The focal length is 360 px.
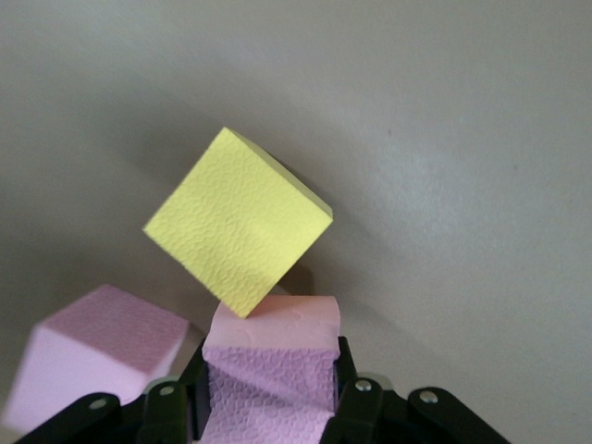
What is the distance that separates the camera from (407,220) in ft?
0.69

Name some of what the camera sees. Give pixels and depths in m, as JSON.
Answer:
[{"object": "yellow block", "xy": [239, 221], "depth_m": 0.154}]

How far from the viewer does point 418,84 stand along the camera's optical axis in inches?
7.73

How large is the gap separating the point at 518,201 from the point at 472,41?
0.09 m

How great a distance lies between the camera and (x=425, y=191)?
20.6 centimetres

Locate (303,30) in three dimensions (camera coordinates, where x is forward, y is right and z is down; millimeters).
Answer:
(195, 3, -106)

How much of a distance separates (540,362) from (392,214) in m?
0.13

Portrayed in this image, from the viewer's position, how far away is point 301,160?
8.17 inches

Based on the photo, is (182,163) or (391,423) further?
(182,163)

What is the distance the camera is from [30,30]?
205mm

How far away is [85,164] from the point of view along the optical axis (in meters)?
0.22

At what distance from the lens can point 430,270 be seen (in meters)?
0.21

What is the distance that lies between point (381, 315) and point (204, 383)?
0.12m

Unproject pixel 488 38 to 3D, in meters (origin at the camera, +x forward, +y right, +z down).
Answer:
(0.190, 0.102, -0.099)

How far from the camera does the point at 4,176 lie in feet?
0.72

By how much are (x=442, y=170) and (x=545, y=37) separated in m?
0.09

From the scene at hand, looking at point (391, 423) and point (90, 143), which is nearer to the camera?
point (391, 423)

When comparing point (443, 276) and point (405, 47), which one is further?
point (443, 276)
